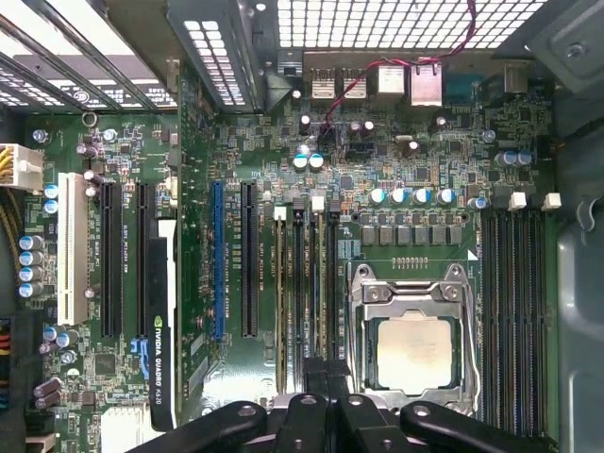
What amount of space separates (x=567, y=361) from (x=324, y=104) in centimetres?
21.0

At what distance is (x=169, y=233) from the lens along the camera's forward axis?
0.155 metres

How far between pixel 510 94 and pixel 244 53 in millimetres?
150

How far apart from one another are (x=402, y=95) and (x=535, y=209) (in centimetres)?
10.2

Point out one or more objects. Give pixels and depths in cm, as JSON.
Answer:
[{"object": "matching stick", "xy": [280, 284], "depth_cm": 19.9}, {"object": "motherboard", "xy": [406, 152], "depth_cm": 22.1}, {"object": "white clip", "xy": [318, 202], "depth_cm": 20.6}, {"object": "socket", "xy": [411, 350], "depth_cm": 21.6}]

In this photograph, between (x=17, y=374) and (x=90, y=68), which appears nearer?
(x=90, y=68)

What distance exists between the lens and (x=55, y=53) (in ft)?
0.504

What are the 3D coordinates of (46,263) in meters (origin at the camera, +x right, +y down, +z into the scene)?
(-0.151, 0.019, 0.220)

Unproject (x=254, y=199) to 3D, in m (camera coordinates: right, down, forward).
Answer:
(-0.027, -0.019, 0.219)

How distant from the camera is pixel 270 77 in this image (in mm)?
213

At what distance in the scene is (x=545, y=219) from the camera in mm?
224

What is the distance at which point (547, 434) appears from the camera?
21.9 centimetres

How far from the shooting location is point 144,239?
0.218 metres

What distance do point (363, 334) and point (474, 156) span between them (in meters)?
0.127

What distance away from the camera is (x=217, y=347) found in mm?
222

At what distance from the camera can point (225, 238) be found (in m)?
0.224
